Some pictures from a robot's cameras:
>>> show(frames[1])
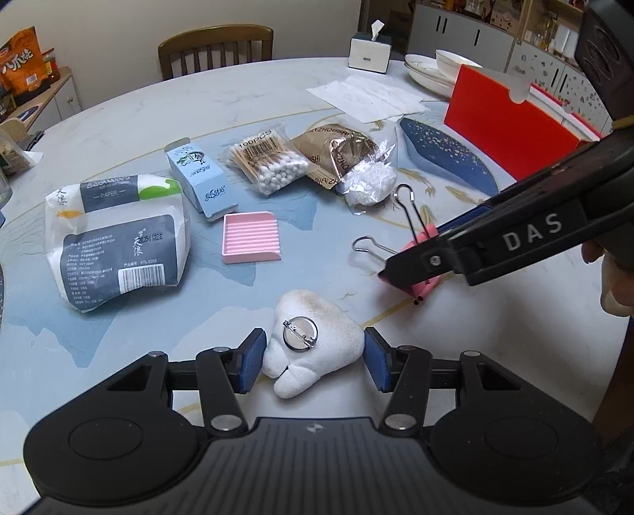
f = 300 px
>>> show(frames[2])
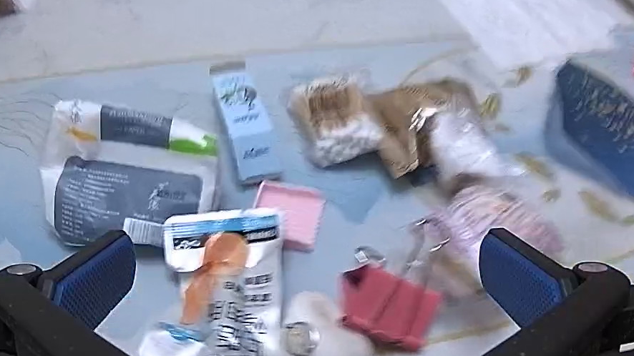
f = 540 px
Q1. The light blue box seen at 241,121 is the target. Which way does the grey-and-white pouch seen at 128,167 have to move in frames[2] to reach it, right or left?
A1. Right

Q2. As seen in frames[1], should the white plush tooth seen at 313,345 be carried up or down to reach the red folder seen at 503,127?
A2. Up

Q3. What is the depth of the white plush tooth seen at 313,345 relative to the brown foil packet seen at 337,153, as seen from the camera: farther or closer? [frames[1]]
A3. Closer

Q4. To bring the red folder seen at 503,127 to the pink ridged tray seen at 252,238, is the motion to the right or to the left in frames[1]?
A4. Left

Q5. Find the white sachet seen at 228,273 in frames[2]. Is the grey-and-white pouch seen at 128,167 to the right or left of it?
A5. Left

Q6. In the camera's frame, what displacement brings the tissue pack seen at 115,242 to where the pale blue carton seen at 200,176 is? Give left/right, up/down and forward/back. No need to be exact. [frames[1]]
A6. 4 centimetres to the right, 6 centimetres up, 5 centimetres forward

